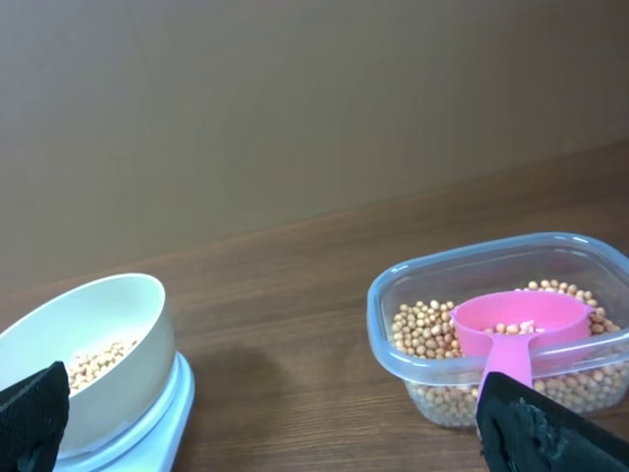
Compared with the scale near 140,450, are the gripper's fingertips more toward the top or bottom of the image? top
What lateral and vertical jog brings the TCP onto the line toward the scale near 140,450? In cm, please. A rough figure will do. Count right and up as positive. [-10, -20]
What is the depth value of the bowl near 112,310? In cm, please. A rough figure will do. 40
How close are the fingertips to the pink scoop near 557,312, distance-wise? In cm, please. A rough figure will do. 25
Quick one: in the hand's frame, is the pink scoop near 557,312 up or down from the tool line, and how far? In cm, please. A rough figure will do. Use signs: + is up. -9
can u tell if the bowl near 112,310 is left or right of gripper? left
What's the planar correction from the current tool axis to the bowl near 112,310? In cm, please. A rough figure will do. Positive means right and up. [-16, -16]
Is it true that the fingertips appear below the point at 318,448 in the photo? no
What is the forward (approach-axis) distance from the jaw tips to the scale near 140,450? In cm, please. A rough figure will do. 14
